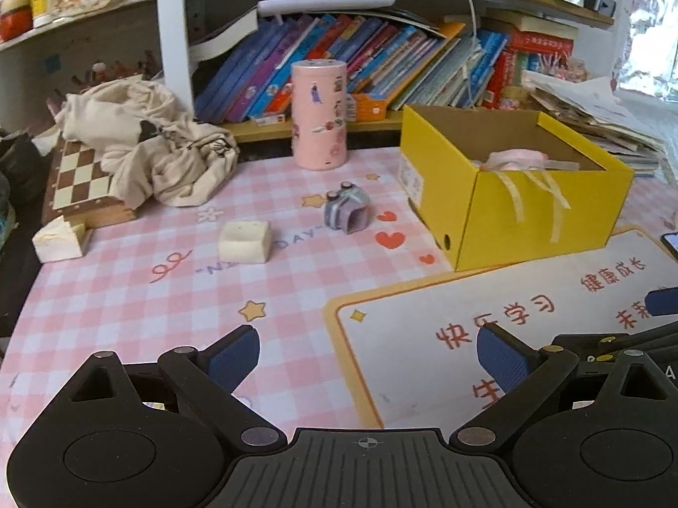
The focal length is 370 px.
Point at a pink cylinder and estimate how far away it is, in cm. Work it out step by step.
Position in the image: (318, 115)
Opposite edges: (291, 115), (347, 114)
Apparent span = sqrt((347 - 291)^2 + (115 - 114)^2) = 56 px
Actual span ≈ 8.5 cm
Distance from the camera = focal length * actual span / apparent span = 370 * 8.5 / 56 = 56.2 cm
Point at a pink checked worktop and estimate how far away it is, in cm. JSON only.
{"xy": [136, 299], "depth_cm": 32.6}
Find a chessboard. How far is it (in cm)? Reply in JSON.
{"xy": [79, 185], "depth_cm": 39.3}
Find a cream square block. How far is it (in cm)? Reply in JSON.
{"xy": [245, 241], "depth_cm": 36.9}
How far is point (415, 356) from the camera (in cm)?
30.0
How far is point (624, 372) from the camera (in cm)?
7.2
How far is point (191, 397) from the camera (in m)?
0.07
